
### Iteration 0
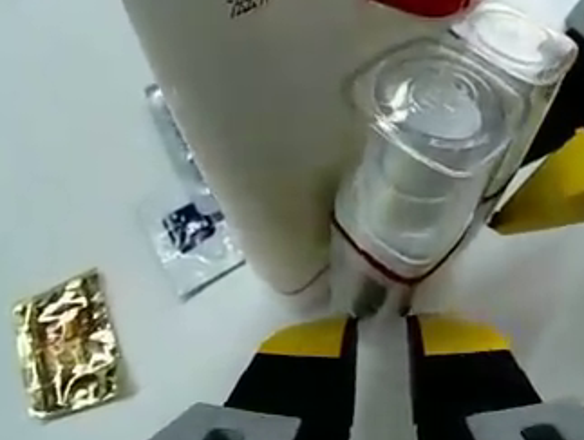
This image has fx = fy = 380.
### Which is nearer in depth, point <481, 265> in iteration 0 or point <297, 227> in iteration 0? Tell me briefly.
Point <297, 227> in iteration 0 is closer to the camera.


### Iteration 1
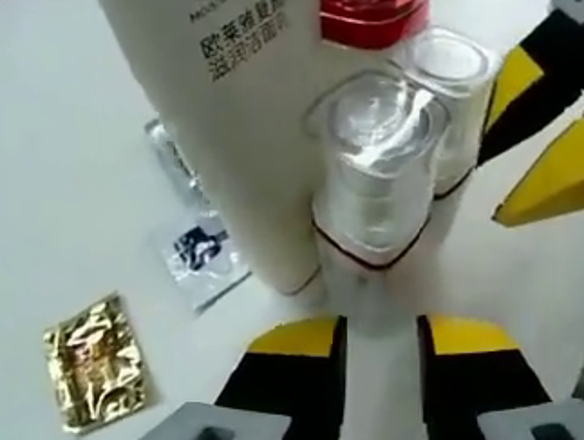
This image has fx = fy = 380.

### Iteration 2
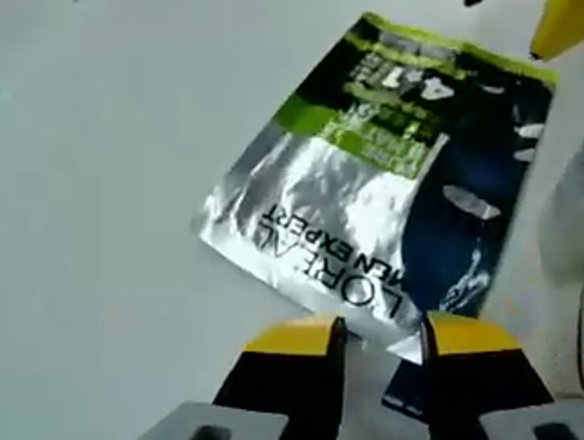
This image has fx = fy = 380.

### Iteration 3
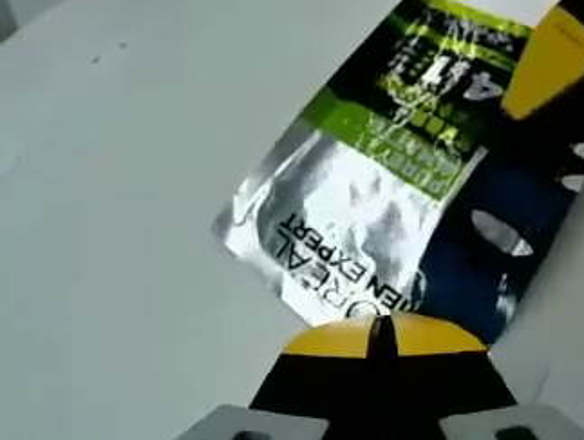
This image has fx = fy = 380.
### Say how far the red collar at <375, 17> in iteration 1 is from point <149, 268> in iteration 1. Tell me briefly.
Estimated: 17.5 cm.

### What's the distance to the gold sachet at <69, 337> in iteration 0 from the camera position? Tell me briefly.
Roughly 16.0 cm.

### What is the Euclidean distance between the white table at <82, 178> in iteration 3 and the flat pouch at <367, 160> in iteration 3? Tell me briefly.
approx 17.9 cm

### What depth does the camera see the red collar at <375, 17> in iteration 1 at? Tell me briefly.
Looks like 9.1 cm.

